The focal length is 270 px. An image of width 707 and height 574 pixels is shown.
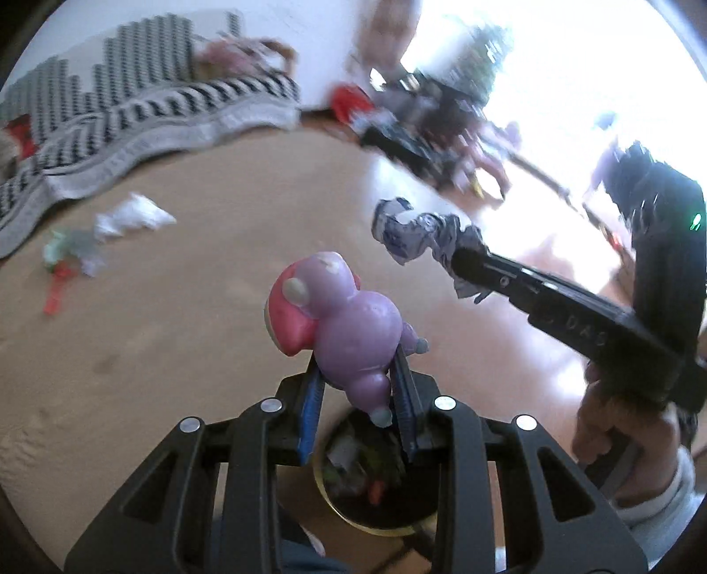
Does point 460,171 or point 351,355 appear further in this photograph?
point 460,171

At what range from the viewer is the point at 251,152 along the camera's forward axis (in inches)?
18.08

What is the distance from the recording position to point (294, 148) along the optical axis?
1.632 ft

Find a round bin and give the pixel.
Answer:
(376, 486)

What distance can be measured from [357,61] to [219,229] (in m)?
2.415

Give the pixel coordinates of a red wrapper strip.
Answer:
(55,296)

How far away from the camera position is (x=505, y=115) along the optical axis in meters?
2.121

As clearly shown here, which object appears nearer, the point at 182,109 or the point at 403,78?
the point at 182,109

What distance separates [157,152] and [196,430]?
0.984 m

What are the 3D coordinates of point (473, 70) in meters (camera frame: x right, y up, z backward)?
(1.108, 2.018, -1.757)

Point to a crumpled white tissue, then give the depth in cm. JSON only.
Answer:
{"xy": [133, 217], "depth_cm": 27.3}

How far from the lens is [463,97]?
1.292 m

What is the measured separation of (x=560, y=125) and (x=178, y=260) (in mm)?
3300

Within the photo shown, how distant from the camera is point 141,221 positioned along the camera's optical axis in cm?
28.5

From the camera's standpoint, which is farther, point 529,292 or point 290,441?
point 529,292

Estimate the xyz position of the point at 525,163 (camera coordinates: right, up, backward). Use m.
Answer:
(1.960, 1.412, -2.443)

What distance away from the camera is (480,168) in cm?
161.8

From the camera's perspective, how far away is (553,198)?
2.274 metres

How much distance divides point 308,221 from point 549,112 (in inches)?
121.36

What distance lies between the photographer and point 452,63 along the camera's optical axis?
5.794 feet
